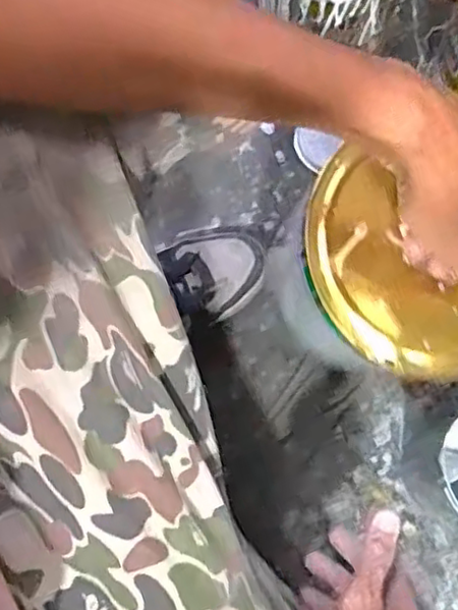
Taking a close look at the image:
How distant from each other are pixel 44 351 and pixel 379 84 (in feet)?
0.70

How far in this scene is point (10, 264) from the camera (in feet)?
1.09

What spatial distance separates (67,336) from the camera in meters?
0.35

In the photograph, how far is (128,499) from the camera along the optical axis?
0.38 meters

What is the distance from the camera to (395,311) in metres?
0.39

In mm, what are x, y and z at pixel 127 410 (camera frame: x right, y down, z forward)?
(-55, 58, 376)

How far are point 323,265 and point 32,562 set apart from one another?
233 millimetres

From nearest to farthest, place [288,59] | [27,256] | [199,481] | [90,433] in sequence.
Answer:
[288,59], [27,256], [90,433], [199,481]

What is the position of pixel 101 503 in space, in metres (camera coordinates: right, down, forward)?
(-0.067, 0.105, 0.370)

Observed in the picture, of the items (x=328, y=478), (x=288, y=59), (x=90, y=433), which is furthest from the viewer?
(x=328, y=478)

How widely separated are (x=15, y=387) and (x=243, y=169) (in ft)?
1.69

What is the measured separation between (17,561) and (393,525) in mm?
243

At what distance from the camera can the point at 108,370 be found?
0.37 m

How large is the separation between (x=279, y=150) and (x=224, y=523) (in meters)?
0.52

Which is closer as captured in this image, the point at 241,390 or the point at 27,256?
the point at 27,256

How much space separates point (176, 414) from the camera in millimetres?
386

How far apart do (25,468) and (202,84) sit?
0.22 m

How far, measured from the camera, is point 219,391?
76.4cm

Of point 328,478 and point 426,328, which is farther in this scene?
point 328,478

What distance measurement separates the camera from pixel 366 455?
72.0 cm

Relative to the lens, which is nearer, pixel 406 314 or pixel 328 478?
pixel 406 314

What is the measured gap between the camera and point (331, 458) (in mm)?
719

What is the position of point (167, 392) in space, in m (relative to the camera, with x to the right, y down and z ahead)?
(-0.035, 0.049, 0.389)
